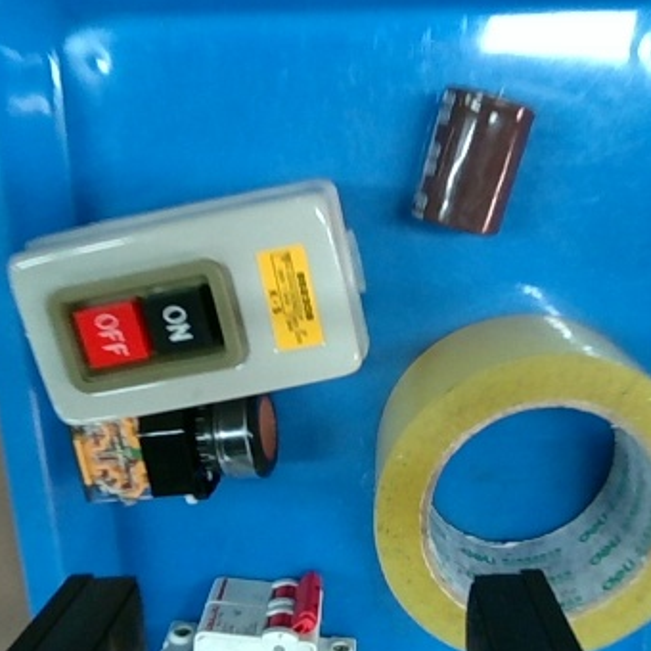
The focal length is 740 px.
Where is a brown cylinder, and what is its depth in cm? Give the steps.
Position in the image: (481, 134)
Edges: (455, 228), (491, 94)
Size in pixels = sqrt((491 - 455)^2 + (228 - 94)^2) = 139 px
Physical size: about 4.2 cm
Distance from the camera = focal length * physical size / size in pixels = 740 * 4.2 / 139 = 22.4 cm
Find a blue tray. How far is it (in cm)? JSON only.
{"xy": [136, 66], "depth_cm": 24.5}
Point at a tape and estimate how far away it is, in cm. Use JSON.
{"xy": [621, 560], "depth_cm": 25.3}
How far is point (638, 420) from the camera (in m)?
0.23
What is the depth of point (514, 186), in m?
0.25
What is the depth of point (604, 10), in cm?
23.7
